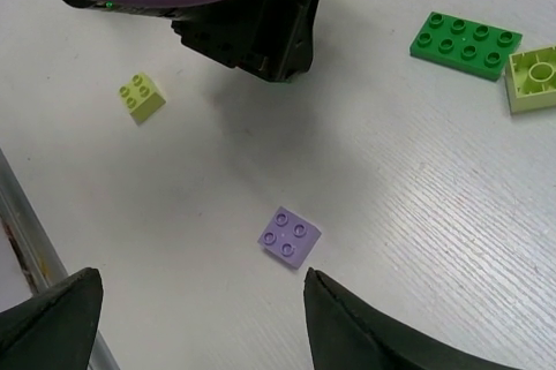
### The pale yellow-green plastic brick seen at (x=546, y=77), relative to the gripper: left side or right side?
right

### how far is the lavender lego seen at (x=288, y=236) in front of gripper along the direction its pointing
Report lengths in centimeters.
about 11.7 cm

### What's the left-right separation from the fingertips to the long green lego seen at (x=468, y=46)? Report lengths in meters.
right: 0.176 m

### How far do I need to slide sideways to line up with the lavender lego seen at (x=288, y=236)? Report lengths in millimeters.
right: 53 mm

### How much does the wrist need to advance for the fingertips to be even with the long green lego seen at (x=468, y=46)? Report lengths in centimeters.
about 21.3 cm

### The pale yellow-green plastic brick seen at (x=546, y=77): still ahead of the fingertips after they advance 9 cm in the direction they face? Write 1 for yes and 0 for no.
1

